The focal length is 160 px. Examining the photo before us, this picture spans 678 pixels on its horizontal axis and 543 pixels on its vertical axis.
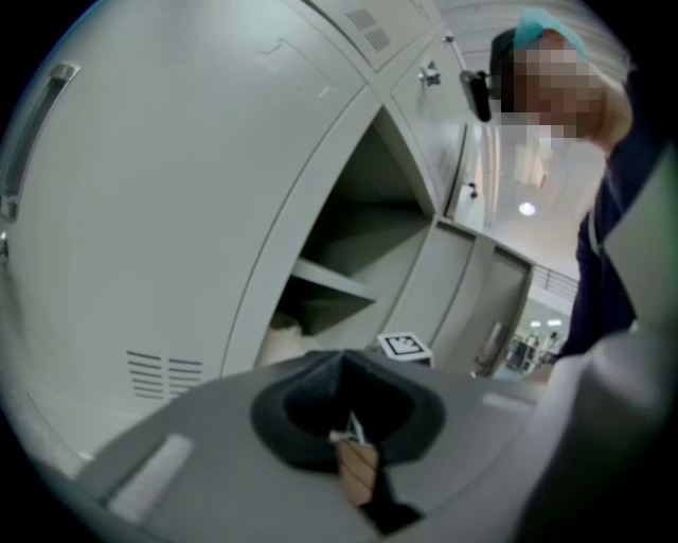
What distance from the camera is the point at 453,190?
326mm

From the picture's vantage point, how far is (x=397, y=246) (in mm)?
359

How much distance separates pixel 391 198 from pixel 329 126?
302 mm

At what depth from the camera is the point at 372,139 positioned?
0.21 m

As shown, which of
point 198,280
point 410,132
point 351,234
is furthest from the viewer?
point 351,234

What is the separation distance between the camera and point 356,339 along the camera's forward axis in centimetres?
35.8

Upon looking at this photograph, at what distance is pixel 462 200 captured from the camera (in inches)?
13.48

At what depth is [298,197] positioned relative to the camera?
4.46 inches

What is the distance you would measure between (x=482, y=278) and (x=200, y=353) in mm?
414

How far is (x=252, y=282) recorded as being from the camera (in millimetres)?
112

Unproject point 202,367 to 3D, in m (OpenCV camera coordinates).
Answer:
(-0.116, 0.081, 0.099)

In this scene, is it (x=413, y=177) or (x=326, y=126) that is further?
(x=413, y=177)

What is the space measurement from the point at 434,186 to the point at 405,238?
0.13 meters

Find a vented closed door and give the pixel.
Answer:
(138,233)

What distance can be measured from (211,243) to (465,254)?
1.244ft

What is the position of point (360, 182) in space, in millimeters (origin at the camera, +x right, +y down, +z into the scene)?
(51, -222, 360)

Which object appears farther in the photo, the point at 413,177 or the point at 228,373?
the point at 413,177

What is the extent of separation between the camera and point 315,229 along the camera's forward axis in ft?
1.80
